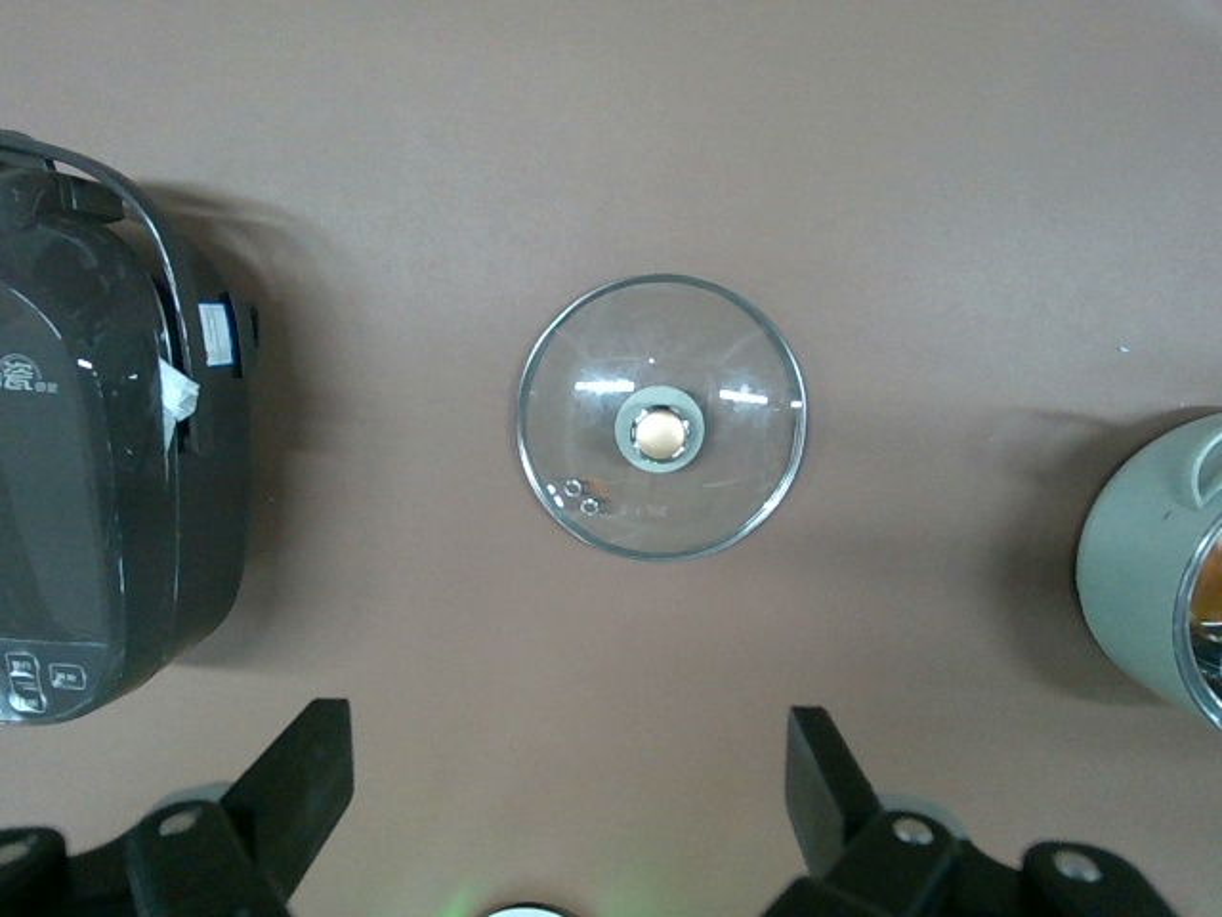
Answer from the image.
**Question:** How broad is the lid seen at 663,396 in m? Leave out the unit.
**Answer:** 0.24

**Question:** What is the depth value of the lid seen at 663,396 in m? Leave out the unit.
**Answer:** 0.59

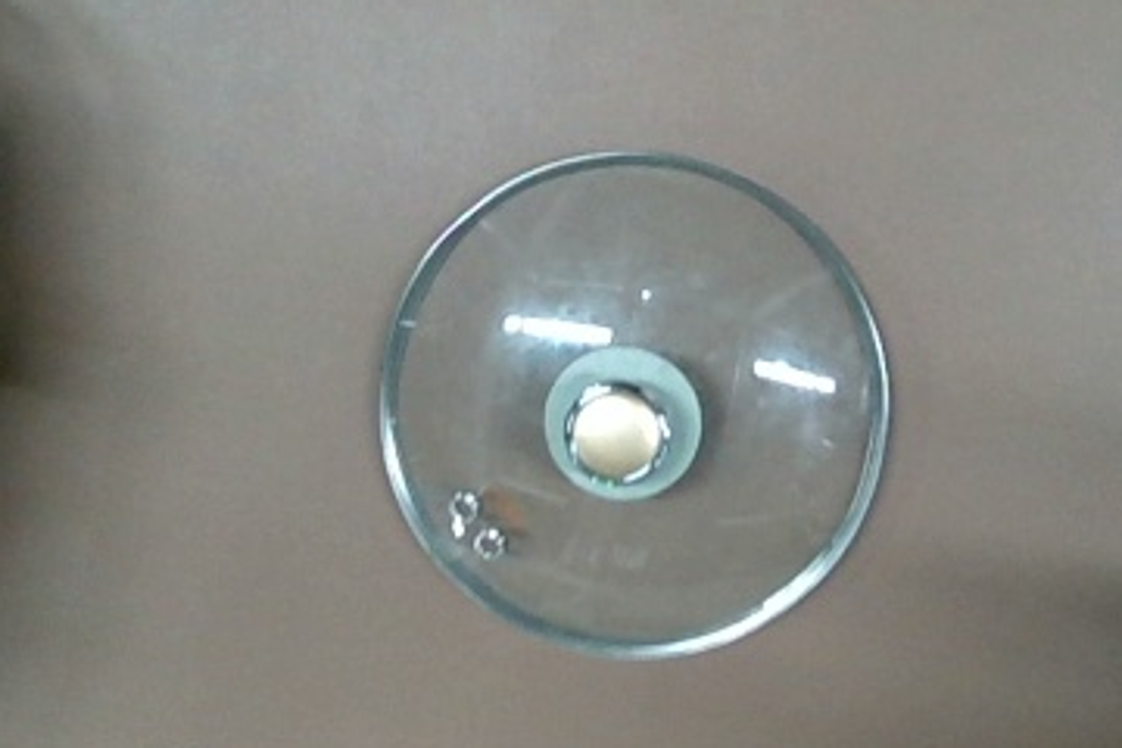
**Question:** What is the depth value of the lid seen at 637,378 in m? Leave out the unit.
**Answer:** 0.54

